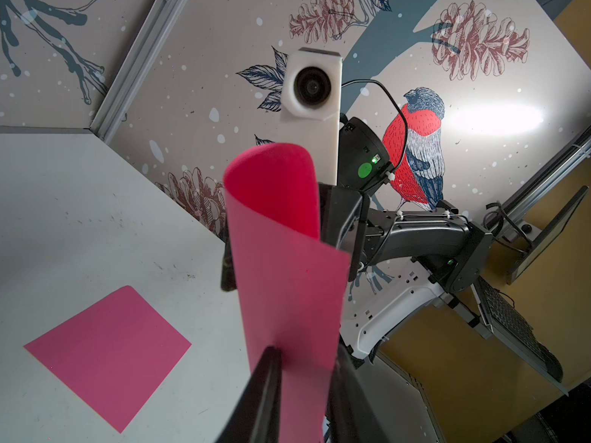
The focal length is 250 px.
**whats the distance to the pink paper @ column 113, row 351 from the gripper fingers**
385 mm

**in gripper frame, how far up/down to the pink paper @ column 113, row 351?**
down: 227 mm

